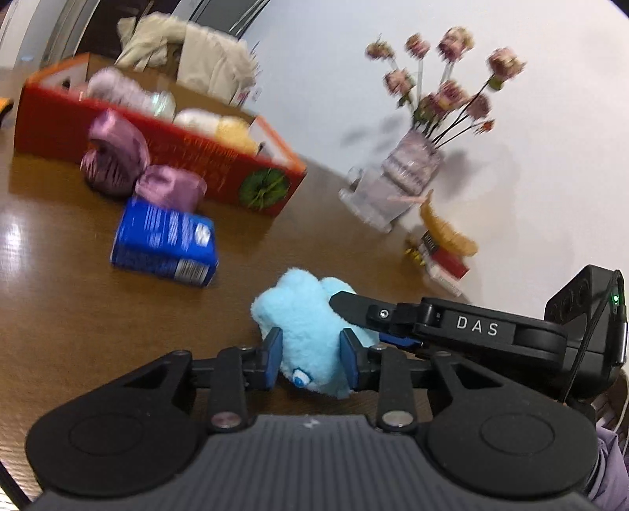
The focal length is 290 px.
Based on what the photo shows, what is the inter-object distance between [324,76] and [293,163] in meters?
1.155

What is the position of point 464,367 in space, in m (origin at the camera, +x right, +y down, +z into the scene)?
(0.051, 0.036, 0.085)

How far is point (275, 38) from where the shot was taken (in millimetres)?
1672

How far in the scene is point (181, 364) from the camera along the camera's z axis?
85 millimetres

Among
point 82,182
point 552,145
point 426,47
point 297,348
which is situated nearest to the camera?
point 297,348

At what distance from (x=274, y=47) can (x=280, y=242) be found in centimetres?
199.6

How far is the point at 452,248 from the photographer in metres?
0.567

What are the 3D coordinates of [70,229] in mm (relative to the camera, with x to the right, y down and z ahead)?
(-178, -24, 159)

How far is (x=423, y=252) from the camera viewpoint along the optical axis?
671 mm

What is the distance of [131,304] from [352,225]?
0.430 m

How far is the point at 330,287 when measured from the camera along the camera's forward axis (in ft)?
0.611

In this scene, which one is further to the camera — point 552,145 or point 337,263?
point 552,145

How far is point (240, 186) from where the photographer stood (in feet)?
1.004

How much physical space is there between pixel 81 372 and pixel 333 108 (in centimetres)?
126.9

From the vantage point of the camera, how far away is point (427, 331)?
0.422 feet

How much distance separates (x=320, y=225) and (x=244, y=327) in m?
0.264

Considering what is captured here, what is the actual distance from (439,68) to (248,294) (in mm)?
1000

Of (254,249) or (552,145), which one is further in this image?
(552,145)

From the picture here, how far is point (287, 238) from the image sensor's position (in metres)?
0.346

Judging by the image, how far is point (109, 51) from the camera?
247.8 cm

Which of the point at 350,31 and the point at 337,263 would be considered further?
the point at 350,31

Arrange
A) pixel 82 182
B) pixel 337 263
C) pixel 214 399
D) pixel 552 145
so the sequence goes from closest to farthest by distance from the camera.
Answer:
1. pixel 214 399
2. pixel 82 182
3. pixel 337 263
4. pixel 552 145

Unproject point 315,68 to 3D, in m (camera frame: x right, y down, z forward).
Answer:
(0.009, -0.999, 1.277)
